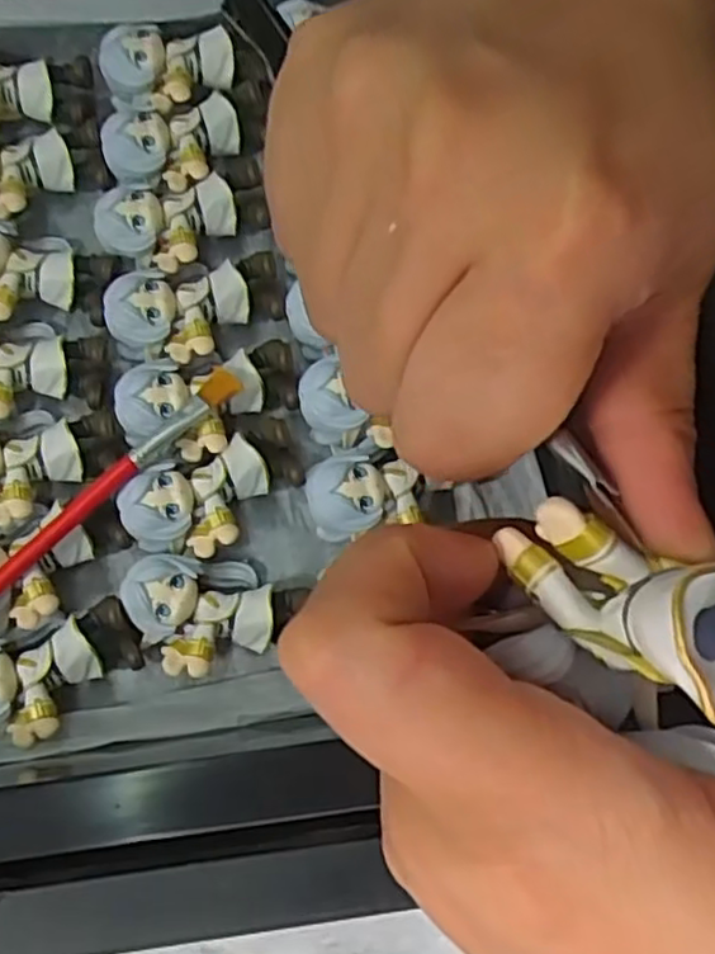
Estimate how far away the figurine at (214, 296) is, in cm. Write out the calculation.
Endpoints: (104, 324), (284, 296)
Real span: about 6.6 cm
Apparent span = sqrt((284 - 104)^2 + (324 - 296)^2) = 182 px
Focal length: about 830 px
Distance from the camera = focal length * real span / apparent span = 830 * 6.6 / 182 = 30.1 cm
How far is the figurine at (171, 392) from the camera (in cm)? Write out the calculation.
Endpoints: (115, 413), (295, 366)
Real span: about 6.6 cm
Apparent span = sqrt((295 - 115)^2 + (413 - 366)^2) = 186 px
Distance from the camera = focal length * real span / apparent span = 830 * 6.6 / 186 = 29.5 cm
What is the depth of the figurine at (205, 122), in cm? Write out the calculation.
Endpoints: (101, 153), (264, 117)
Real span: about 6.4 cm
Apparent span = sqrt((264 - 101)^2 + (153 - 117)^2) = 167 px
Distance from the camera = focal length * real span / apparent span = 830 * 6.4 / 167 = 31.8 cm
